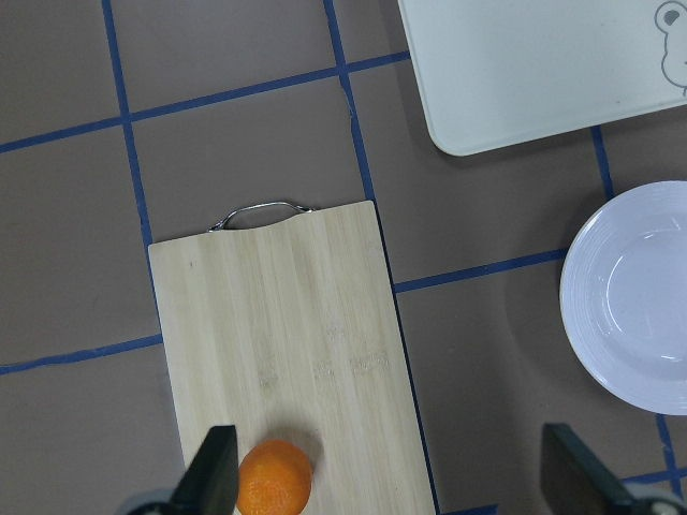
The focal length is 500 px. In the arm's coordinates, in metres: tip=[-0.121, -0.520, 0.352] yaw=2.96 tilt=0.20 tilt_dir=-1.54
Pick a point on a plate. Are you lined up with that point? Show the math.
Plate: at (624, 281)
Where the gripper would land: (377, 343)
Error right in the picture ~ 0.248 m
Error up in the picture ~ 0.058 m
Picture right, in the arm's axes = (cos(yaw), sin(yaw)) = (cos(2.96), sin(2.96)) = (-0.984, 0.181)
Picture up, in the arm's axes = (-sin(yaw), cos(yaw)) = (-0.181, -0.984)
Move = error right * picture right + error up * picture up = 0.248 * (-0.984, 0.181) + 0.058 * (-0.181, -0.984) = (-0.255, -0.012) m
New position = tip + move = (-0.121, -0.520) + (-0.255, -0.012) = (-0.376, -0.532) m
Distance to move = sqrt((-0.255)**2 + (-0.012)**2) = 0.255 m
Lined up (within 0.02 m)? 0.255 >= 0.02, so no
